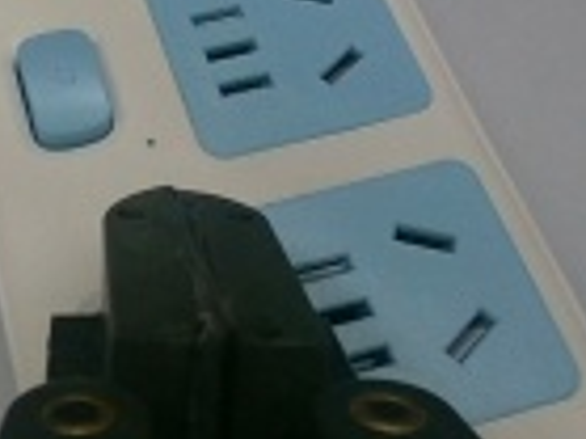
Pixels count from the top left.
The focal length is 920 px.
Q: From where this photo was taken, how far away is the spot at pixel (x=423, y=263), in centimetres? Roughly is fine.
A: It's roughly 12 centimetres from the lens.
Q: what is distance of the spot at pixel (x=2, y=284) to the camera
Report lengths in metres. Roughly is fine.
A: The depth is 0.11 metres.
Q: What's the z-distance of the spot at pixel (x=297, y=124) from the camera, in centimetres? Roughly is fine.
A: Its depth is about 13 centimetres.
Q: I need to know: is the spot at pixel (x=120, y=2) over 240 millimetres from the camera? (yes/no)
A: no
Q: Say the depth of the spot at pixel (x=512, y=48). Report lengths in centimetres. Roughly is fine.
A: It's 18 centimetres away.
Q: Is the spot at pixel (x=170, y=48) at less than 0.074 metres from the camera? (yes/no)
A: no
